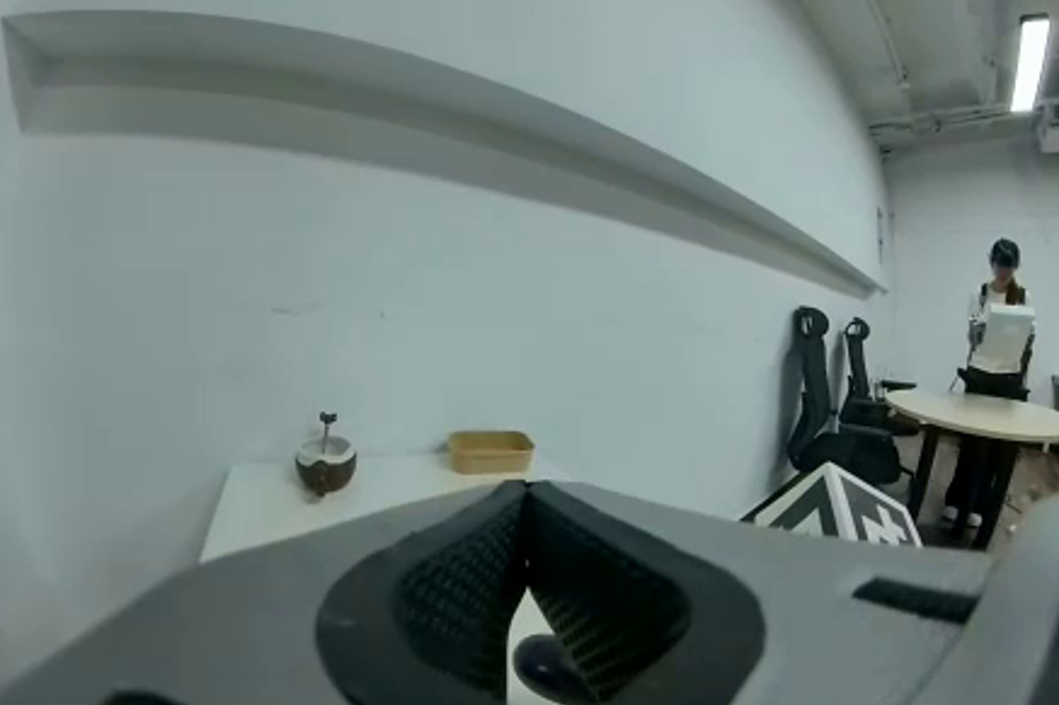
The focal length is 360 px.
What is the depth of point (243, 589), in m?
0.042
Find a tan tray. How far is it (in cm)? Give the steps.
Location: (476, 451)
Edge pixels: (451, 453), (531, 453)
Apparent span = 531 − 451 = 80 px
Actual span ≈ 16.2 cm
Depth = focal length × actual span ÷ apparent span = 360 × 16.2 ÷ 80 = 72.9 cm
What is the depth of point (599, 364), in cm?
101.1
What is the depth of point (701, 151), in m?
1.020
